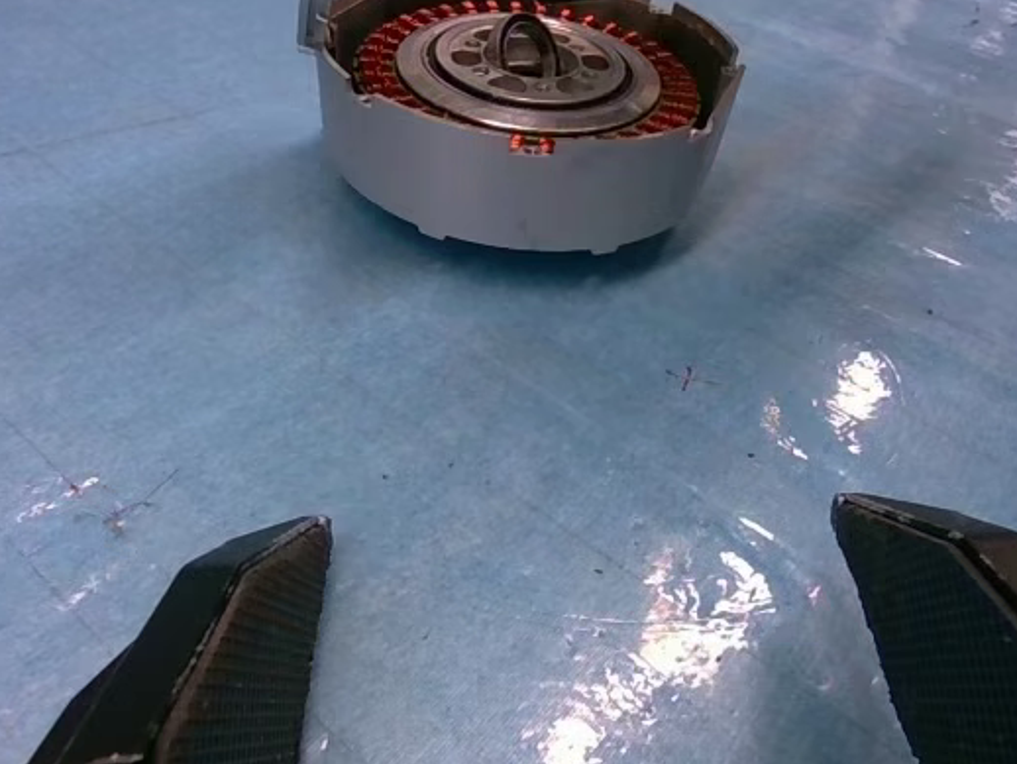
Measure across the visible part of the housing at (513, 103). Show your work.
Real span ≈ 8.2 cm
Opposite edges: (321, 103), (733, 103)
Span in the image = 733 - 321 = 412 px
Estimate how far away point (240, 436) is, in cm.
11.9
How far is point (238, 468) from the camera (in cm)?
11.6
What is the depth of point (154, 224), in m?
0.15
